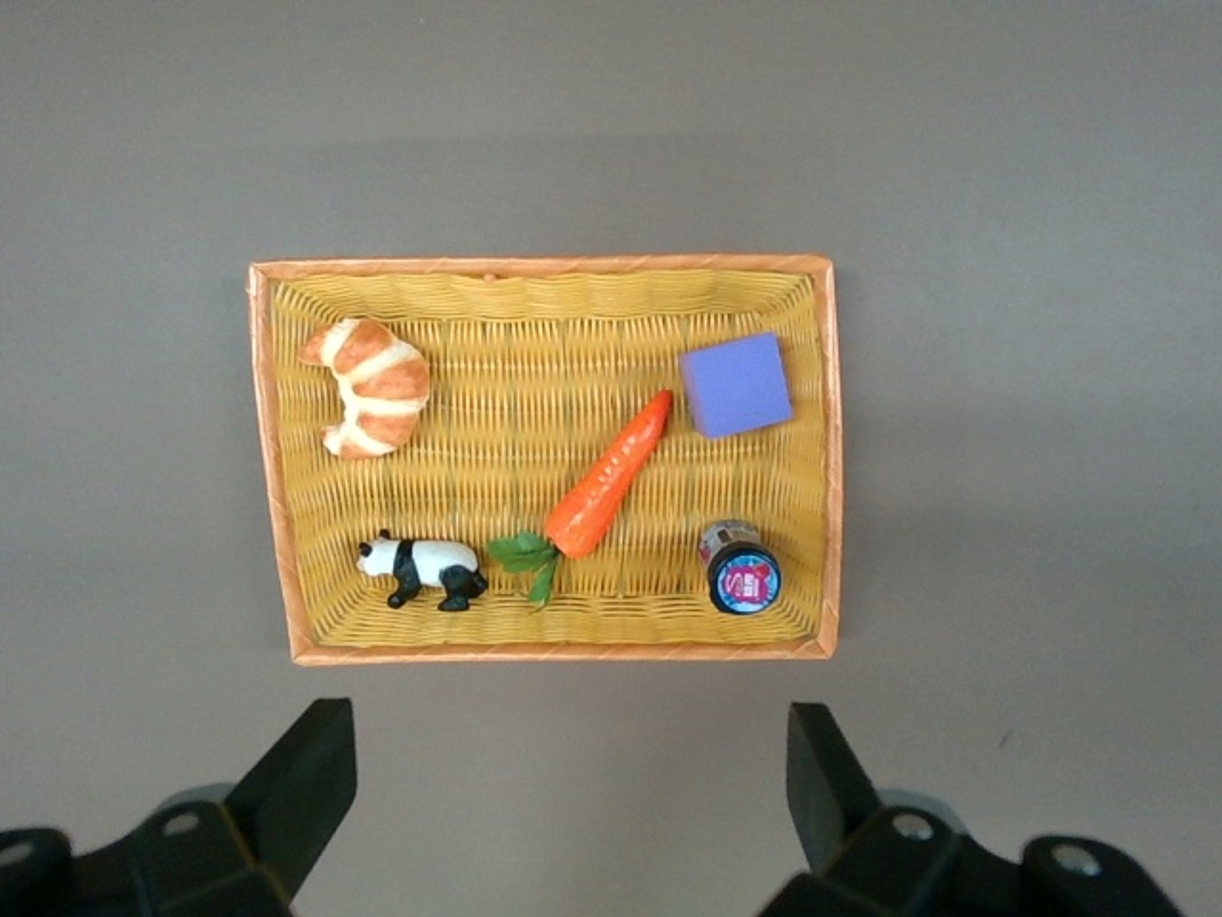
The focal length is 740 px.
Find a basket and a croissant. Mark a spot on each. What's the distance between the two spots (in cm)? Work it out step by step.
Basket: at (545, 348), depth ~ 55.8 cm
Croissant: at (379, 371), depth ~ 51.3 cm
Offset in the image plane ~ 11.3 cm
Depth offset = 55.8 - 51.3 = 4.5 cm
Straight-line distance = sqrt(offset in the image plane**2 + depth offset**2) = sqrt(11.3**2 + 4.5**2) = 12.2 cm
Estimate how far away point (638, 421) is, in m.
0.543
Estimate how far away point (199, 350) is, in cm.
55.7
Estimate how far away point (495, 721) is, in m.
0.602
